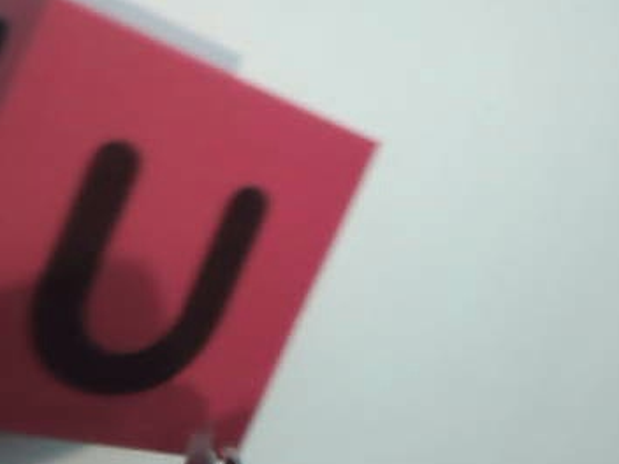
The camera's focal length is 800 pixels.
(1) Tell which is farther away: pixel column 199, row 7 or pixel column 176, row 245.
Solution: pixel column 199, row 7
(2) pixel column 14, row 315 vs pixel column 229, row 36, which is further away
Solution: pixel column 229, row 36
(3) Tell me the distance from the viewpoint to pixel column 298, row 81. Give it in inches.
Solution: ~6.5 inches
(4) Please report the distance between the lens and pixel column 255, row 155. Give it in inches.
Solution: ~4.2 inches
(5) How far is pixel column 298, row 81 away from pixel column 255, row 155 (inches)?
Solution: ~2.4 inches
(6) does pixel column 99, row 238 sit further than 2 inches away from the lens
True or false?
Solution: true
